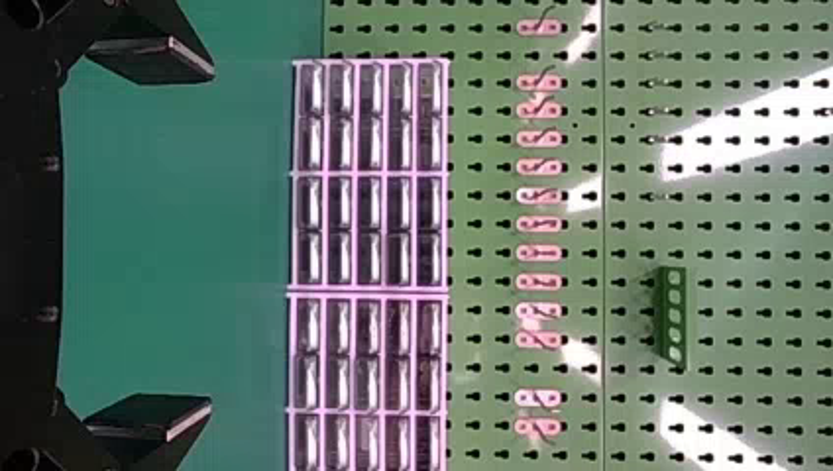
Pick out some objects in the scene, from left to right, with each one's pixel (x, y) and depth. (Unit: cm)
- shiny metal part: [311, 242], 59.5 cm
- shiny metal part: [370, 244], 59.3 cm
- shiny metal part: [370, 189], 59.7 cm
- shiny metal part: [399, 207], 59.6 cm
- pink plastic clip: [523, 195], 74.2 cm
- pink plastic clip: [525, 252], 73.9 cm
- pink plastic clip: [525, 397], 73.1 cm
- pink plastic clip: [525, 426], 72.9 cm
- pink plastic clip: [525, 26], 75.0 cm
- pink plastic clip: [527, 281], 73.7 cm
- pink plastic clip: [527, 338], 73.4 cm
- pink plastic clip: [527, 311], 73.6 cm
- pink plastic clip: [529, 83], 74.7 cm
- pink plastic clip: [533, 108], 74.5 cm
- pink plastic clip: [535, 138], 74.3 cm
- pink plastic clip: [541, 224], 73.9 cm
- pink plastic clip: [549, 167], 74.2 cm
- green terminal block: [670, 318], 69.2 cm
- green perforated board: [698, 130], 73.6 cm

